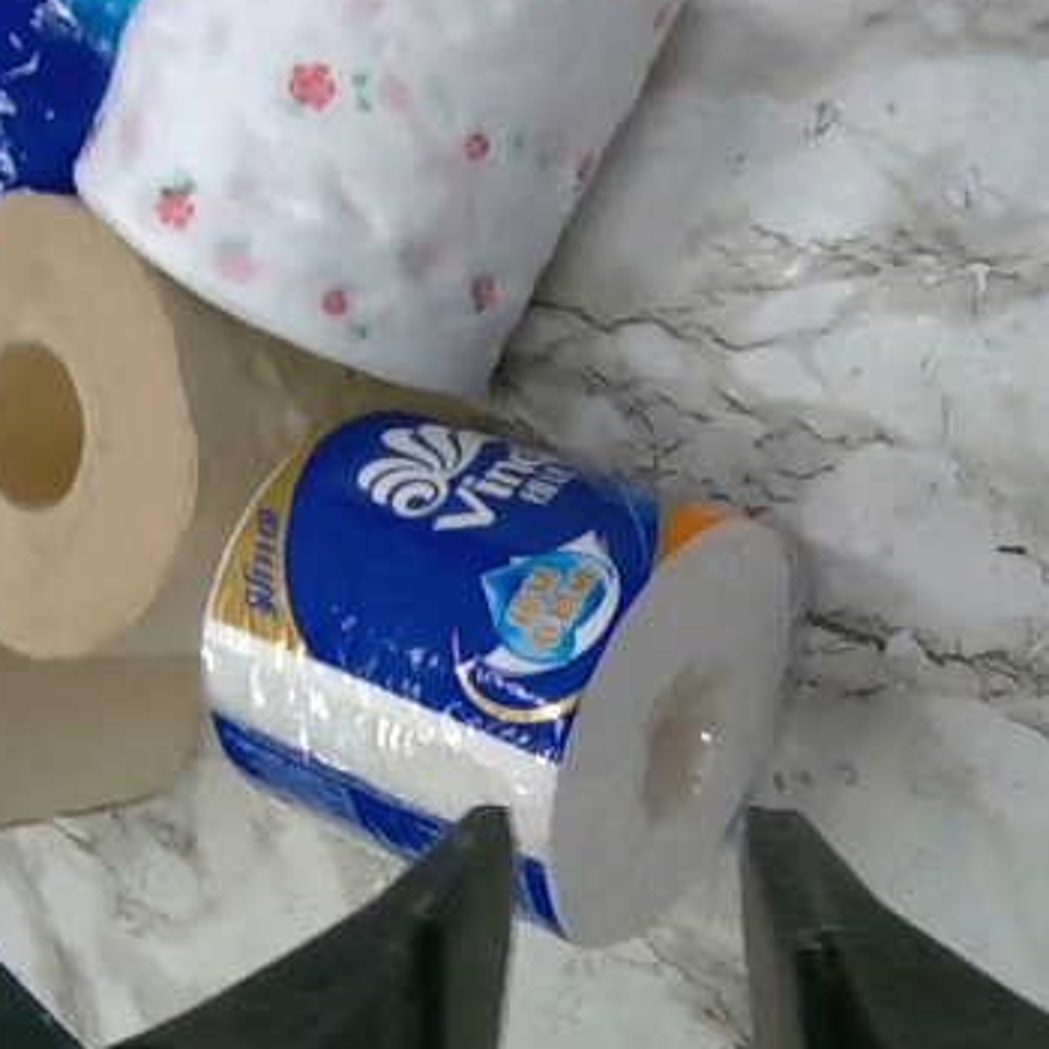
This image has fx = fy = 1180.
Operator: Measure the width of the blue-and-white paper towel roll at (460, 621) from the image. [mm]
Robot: Roughly 91 mm.
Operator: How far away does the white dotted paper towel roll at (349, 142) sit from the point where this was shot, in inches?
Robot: Estimated at 9.8 in.
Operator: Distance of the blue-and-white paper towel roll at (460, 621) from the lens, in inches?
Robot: It's roughly 9.3 in from the lens.
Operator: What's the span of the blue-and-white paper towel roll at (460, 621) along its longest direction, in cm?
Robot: Estimated 13.7 cm.
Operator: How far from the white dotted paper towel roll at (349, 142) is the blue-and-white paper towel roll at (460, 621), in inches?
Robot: Around 4.2 in, point to point.
